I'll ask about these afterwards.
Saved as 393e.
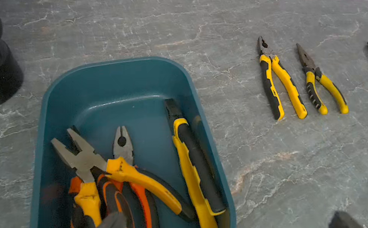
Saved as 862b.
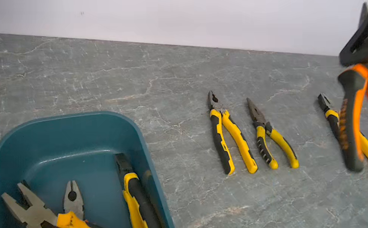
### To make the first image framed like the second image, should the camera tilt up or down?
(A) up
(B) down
(A)

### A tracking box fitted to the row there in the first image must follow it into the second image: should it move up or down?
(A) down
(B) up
(A)

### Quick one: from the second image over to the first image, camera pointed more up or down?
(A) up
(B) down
(B)

